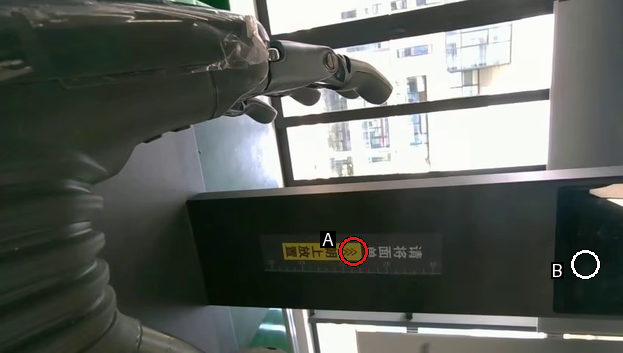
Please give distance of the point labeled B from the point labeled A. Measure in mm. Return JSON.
{"answer_mm": 230}
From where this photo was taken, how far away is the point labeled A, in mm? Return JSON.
{"answer_mm": 360}
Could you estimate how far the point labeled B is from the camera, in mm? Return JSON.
{"answer_mm": 310}
